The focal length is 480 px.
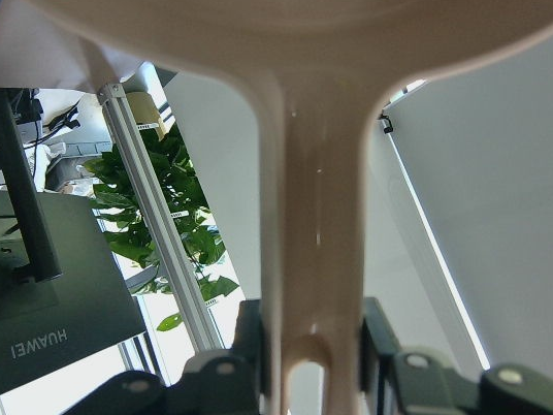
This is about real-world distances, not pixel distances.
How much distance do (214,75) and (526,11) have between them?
10.2cm

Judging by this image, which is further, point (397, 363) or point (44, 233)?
point (44, 233)

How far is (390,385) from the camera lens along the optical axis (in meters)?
0.111

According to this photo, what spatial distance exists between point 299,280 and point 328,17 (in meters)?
0.104

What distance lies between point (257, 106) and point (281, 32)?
51 mm

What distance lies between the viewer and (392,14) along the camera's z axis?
0.605 ft

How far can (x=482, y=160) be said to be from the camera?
151.8 centimetres

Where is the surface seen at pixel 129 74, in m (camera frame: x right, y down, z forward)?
(-0.229, -0.207, 0.748)

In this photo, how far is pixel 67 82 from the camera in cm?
69.6

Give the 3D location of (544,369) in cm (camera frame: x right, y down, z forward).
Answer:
(79.9, 48.2, 144.4)

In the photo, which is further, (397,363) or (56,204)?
(56,204)

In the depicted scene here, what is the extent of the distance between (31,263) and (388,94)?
0.709 m

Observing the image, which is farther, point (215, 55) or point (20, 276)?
point (20, 276)

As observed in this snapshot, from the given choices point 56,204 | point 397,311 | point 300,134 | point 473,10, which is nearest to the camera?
point 300,134

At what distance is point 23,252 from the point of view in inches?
30.02

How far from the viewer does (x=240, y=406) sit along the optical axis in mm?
86

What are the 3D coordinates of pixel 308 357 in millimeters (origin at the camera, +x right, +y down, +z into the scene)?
(10, 46, 148)

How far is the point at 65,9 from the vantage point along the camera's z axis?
5.47 inches

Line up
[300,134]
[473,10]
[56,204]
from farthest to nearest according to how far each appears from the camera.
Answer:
1. [56,204]
2. [473,10]
3. [300,134]

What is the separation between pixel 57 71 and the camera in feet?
2.169

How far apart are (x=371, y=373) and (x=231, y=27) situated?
13.0 cm

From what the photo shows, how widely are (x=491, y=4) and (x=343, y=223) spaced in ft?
0.307

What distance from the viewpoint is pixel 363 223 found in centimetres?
14.8
